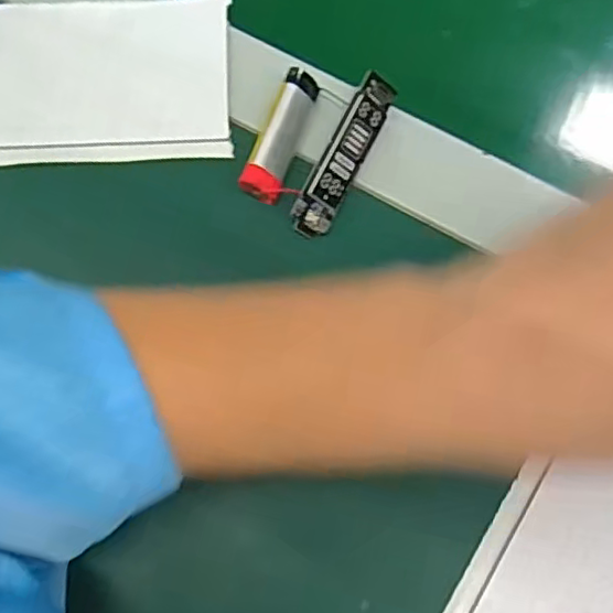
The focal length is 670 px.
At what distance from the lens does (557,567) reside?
0.238m

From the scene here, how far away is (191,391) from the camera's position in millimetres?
173

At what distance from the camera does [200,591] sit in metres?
0.234

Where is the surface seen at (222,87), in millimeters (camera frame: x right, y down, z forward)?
(-36, -93, 285)

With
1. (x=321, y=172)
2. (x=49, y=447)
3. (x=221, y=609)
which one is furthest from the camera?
(x=321, y=172)

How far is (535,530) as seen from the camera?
0.241m

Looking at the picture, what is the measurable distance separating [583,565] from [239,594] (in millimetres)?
121

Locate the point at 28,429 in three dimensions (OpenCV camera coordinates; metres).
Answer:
(-0.071, 0.031, 0.164)

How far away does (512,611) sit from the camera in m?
0.234

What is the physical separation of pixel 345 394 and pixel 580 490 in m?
0.117

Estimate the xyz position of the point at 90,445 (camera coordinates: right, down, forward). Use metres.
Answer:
(-0.057, 0.037, 0.170)

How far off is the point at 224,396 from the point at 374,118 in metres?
0.147

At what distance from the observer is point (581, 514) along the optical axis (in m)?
0.243

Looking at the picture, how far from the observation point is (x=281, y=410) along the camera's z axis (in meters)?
0.178

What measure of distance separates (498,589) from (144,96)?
237 millimetres

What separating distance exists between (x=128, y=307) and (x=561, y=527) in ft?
0.556

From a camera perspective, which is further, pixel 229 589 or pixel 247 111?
pixel 247 111

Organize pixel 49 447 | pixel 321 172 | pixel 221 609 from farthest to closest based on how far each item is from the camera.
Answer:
pixel 321 172, pixel 221 609, pixel 49 447

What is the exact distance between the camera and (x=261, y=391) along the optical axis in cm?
17.7

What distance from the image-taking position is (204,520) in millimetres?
239

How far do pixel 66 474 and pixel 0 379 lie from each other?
0.030 metres

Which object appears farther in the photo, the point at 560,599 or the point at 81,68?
the point at 81,68

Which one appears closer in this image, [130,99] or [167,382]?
[167,382]
